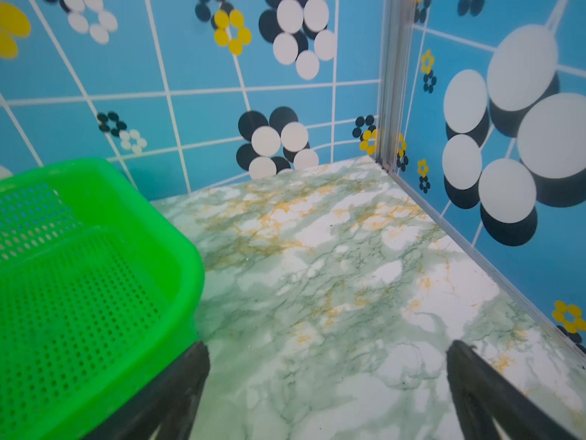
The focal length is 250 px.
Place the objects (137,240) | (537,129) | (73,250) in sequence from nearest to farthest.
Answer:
1. (537,129)
2. (137,240)
3. (73,250)

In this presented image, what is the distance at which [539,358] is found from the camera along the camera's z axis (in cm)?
18.9

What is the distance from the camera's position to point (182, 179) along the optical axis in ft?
1.631

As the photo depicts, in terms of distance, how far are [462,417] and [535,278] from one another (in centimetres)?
29.2

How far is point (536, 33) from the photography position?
209mm

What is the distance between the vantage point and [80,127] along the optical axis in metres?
0.430

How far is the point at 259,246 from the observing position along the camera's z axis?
0.344m

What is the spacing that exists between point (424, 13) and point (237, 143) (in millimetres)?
366

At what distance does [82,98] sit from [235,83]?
221 mm

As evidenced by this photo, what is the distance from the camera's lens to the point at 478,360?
0.240ft

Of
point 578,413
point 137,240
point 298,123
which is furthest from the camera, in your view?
point 298,123

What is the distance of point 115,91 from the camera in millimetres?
408

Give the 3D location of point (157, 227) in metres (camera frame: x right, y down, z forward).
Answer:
(-0.120, 0.006, 0.244)

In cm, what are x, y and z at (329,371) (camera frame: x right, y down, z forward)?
(3.4, 12.5, 21.6)

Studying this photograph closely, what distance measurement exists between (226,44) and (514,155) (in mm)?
428

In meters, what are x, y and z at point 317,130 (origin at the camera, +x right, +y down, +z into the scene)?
(0.054, -0.168, 0.485)

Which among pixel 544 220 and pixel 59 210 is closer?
pixel 544 220

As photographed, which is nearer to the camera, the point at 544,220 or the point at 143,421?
the point at 143,421

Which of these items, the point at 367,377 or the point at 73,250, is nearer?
the point at 367,377

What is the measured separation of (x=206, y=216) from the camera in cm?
41.2

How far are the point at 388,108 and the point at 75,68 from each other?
1.625ft

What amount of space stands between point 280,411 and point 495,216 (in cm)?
32.9

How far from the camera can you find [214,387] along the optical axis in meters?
0.226
